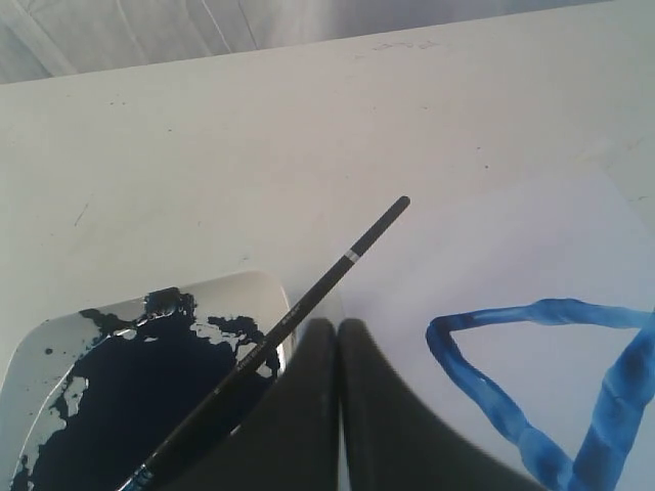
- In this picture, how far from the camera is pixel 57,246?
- 20.5 inches
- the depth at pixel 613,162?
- 14.9 inches
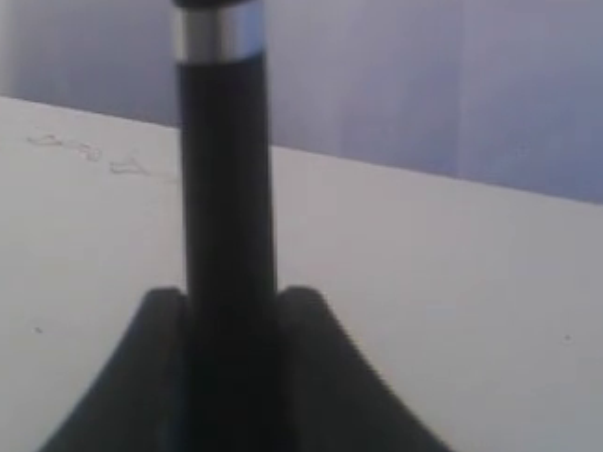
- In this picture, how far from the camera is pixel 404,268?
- 15.4 inches
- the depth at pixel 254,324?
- 3.9 inches
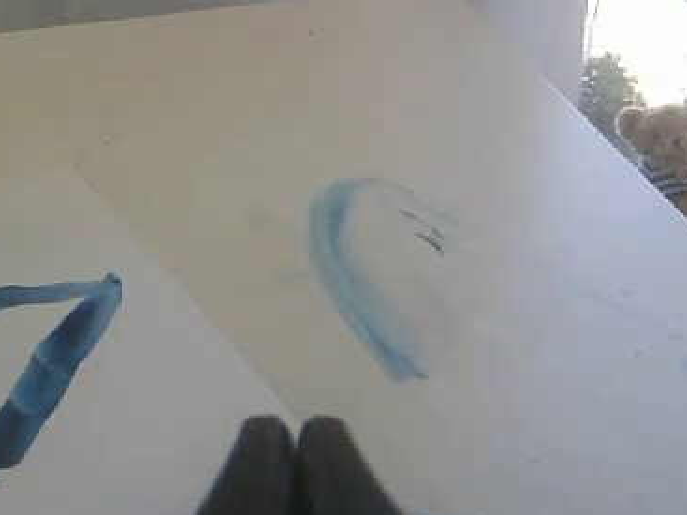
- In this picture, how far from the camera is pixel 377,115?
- 21.9 inches
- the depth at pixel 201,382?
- 14.5 inches
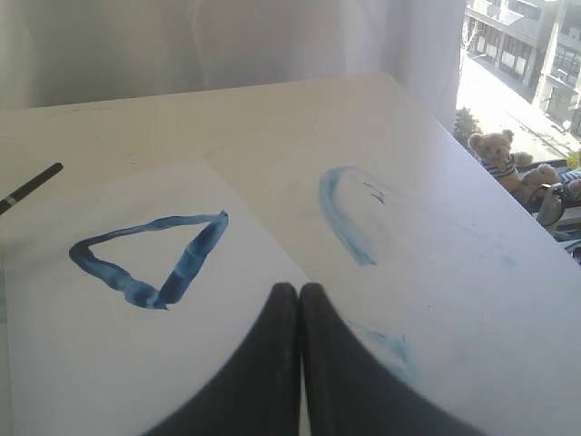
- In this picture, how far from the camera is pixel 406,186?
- 17.9 inches
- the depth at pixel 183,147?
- 21.7 inches
